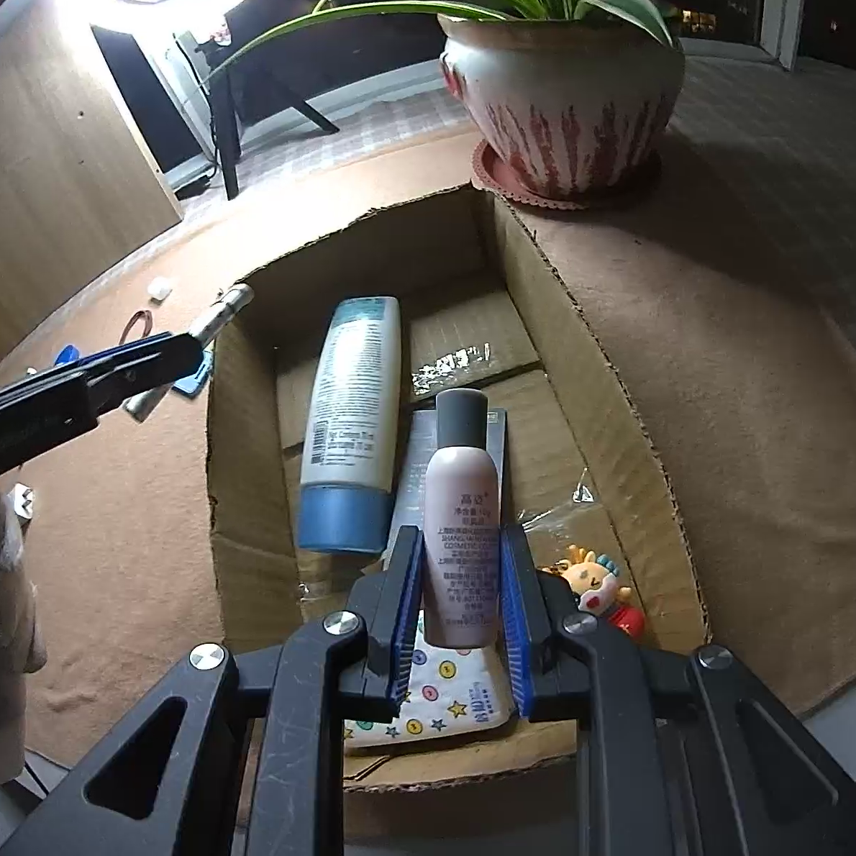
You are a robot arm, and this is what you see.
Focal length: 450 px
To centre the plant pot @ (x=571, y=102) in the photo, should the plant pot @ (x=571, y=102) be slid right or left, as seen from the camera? left
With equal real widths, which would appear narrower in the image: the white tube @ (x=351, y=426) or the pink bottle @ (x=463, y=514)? the white tube
